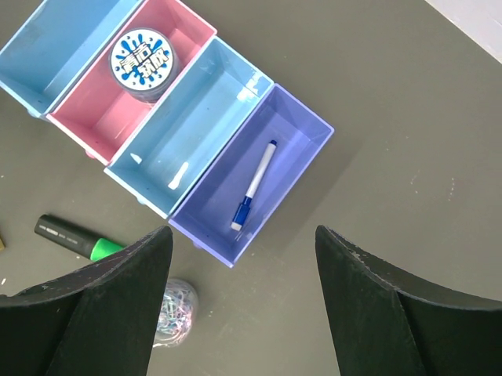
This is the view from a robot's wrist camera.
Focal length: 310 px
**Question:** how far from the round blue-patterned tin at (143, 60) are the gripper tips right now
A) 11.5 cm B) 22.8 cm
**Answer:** B

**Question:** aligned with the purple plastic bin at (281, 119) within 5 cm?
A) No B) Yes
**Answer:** A

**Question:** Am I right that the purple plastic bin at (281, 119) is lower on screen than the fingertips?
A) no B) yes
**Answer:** A

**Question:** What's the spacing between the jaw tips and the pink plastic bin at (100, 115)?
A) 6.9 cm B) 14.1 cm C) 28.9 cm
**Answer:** C

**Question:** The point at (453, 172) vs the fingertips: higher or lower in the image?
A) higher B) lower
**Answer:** A

